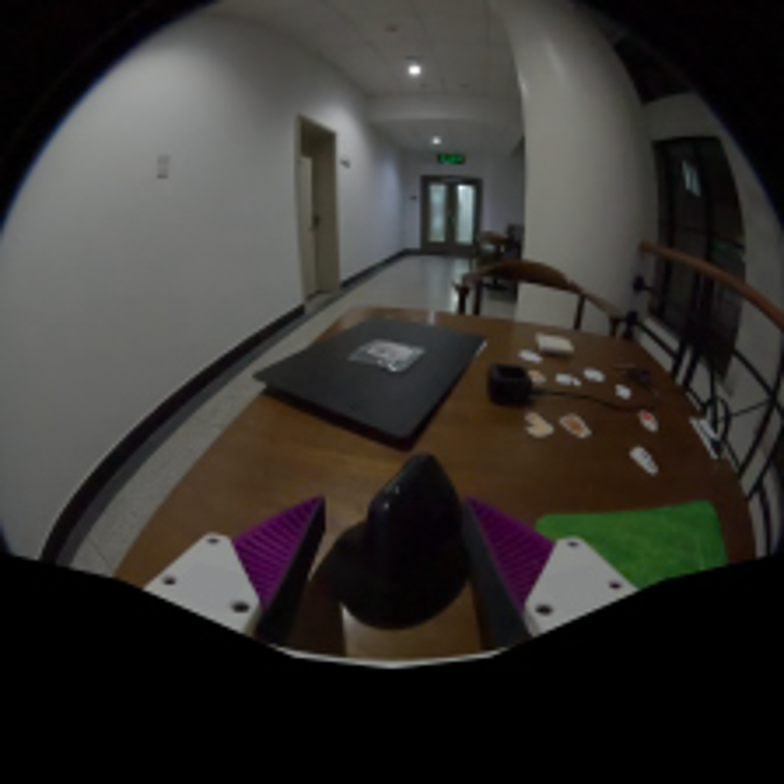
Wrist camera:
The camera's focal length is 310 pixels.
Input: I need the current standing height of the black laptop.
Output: 0.019 meters
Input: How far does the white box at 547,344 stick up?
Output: 0.020 meters
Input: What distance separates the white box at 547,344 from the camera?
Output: 0.471 meters
